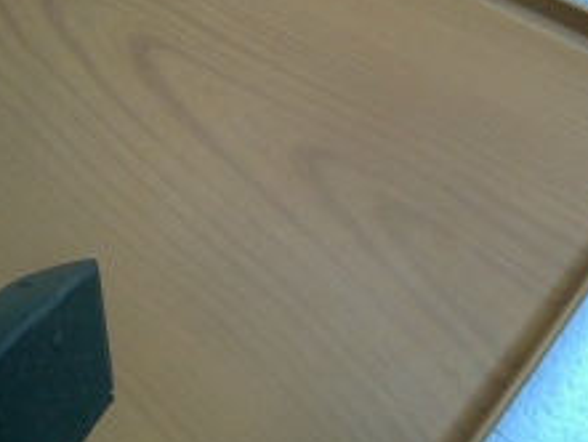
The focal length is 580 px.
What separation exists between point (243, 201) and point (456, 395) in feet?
0.330

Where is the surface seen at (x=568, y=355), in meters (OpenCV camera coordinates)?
(0.086, 0.042, 0.173)

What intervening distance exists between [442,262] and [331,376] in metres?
0.054

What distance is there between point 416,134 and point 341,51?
0.054 meters

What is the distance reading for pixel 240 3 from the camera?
0.270 metres

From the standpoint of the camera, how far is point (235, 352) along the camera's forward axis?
184 mm

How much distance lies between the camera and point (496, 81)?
22.9 centimetres

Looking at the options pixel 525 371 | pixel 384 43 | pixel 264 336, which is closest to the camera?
pixel 525 371

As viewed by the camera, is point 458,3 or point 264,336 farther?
point 458,3

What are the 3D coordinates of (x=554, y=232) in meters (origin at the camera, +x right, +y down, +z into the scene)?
(0.090, 0.004, 0.192)

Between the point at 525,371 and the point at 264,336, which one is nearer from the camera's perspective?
the point at 525,371

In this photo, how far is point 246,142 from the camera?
22.9 centimetres

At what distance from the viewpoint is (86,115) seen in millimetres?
246

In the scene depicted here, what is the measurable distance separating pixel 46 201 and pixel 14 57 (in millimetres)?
84

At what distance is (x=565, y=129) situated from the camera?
0.699ft

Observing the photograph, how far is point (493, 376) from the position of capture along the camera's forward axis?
169 mm

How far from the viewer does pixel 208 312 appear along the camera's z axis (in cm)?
19.3

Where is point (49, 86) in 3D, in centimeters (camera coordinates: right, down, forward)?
(-10.4, -5.7, 25.8)

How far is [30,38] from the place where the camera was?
0.903 feet

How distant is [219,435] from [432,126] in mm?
135

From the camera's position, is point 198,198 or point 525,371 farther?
point 198,198

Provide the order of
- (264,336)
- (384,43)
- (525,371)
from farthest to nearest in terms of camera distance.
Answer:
1. (384,43)
2. (264,336)
3. (525,371)

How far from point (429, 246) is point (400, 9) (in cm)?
11.9
